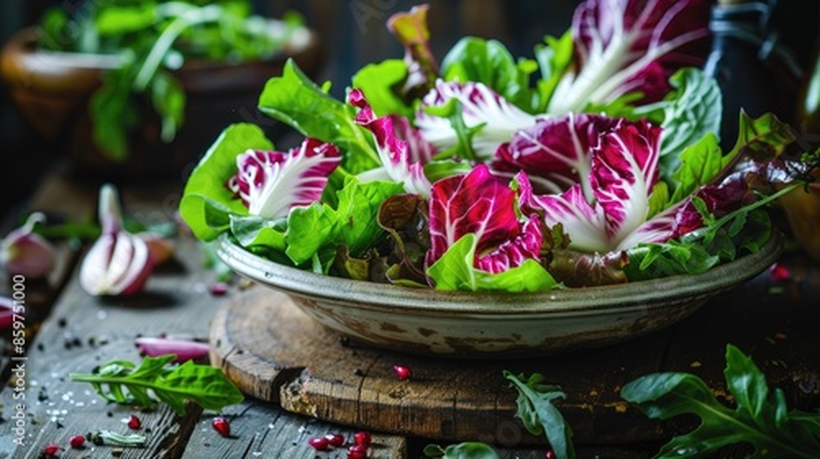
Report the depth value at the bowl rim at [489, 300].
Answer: It's roughly 827 millimetres from the lens.
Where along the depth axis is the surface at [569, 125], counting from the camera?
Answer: Maybe 909 millimetres.
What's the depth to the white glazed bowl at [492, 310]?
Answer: About 823 millimetres.
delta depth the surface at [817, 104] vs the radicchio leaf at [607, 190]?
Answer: Around 162 millimetres, I think.
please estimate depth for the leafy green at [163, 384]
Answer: It's about 891 millimetres away.
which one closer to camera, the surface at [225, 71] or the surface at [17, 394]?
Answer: Should be the surface at [17, 394].
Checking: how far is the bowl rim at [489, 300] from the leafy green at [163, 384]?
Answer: Roughly 177 millimetres in a straight line.
